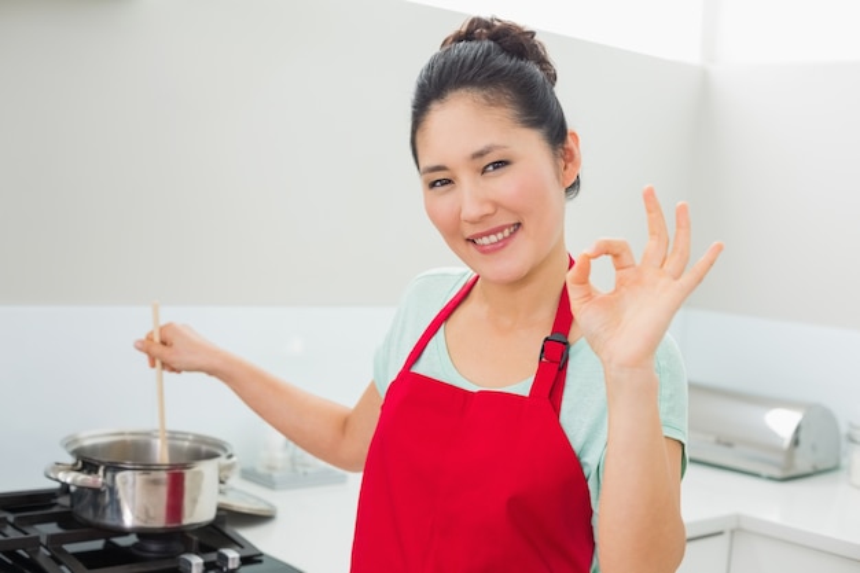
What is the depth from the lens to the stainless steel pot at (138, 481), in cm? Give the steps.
Edges: (45, 469), (233, 468)
True size across the line of sight ≈ 29.1 cm
Apparent size = √((233 - 45)² + (469 - 468)²) = 188 px
Focal length ≈ 1150 px
Depth = focal length × true size / apparent size = 1150 × 29.1 / 188 = 178.0 cm
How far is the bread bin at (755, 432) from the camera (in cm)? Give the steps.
Edges: (688, 423), (840, 449)
True size across the line of sight ≈ 37.0 cm
Apparent size = √((840 - 688)² + (449 - 423)²) = 154 px
Depth = focal length × true size / apparent size = 1150 × 37.0 / 154 = 276.3 cm
